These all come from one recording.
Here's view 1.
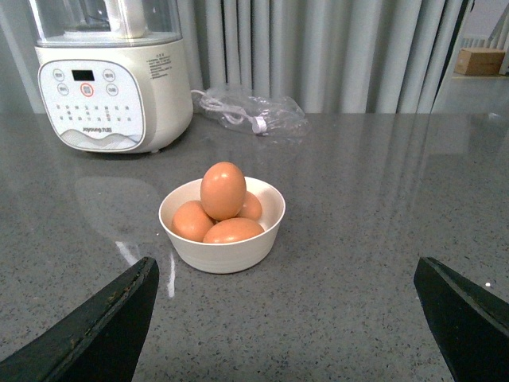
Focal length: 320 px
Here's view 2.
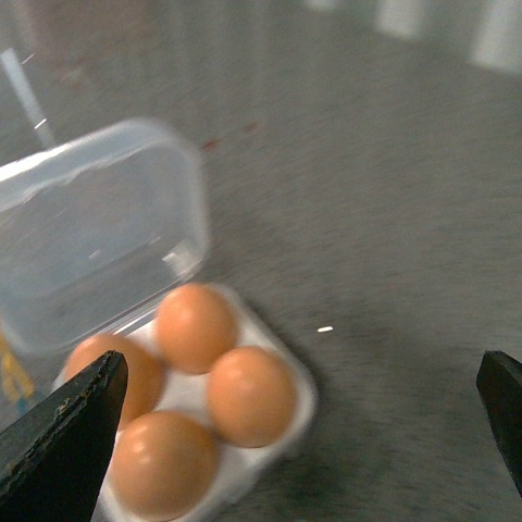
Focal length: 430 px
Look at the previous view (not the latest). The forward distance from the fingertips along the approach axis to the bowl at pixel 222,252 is 12.4 cm.
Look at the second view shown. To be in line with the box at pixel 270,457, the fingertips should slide 0.3 cm to the left.
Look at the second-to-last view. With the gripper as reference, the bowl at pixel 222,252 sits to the left.
